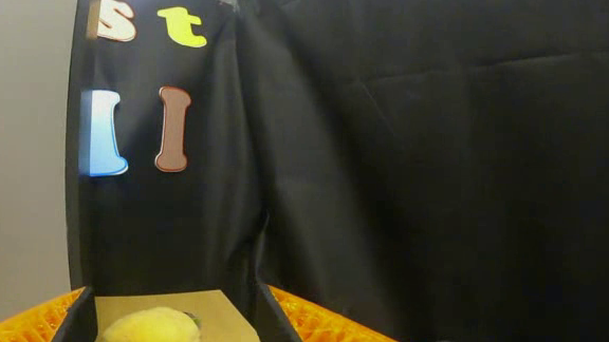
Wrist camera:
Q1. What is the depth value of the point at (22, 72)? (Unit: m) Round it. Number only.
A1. 0.27

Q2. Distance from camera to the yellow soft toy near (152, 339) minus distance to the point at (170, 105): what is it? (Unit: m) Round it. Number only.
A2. -0.44

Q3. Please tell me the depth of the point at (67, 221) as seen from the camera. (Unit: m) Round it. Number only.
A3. 0.33

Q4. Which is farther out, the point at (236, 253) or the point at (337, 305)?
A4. point at (236, 253)

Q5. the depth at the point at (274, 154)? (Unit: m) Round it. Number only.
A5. 1.09

